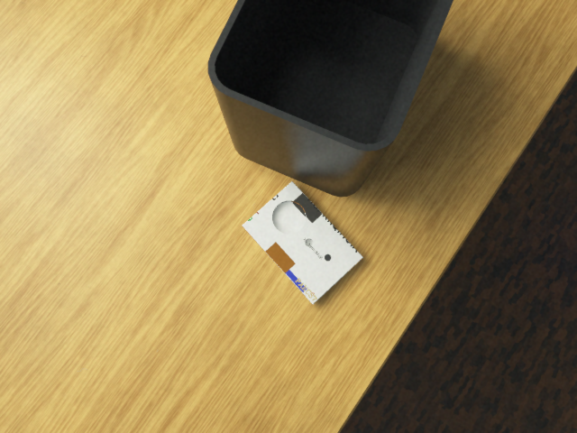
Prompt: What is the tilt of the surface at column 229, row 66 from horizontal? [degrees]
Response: ~90 degrees

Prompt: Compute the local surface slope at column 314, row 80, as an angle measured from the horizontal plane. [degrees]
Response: ~0 degrees

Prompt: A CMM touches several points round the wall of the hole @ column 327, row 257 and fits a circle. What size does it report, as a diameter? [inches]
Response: ~0.2 inches

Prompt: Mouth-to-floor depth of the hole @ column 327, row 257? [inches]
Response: ~0.3 inches

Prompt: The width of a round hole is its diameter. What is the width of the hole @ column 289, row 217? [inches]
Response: ~1.0 inches

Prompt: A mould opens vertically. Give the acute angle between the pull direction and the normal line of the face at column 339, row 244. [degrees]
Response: ~0 degrees

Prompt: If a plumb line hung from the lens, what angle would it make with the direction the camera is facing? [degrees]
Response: ~10 degrees

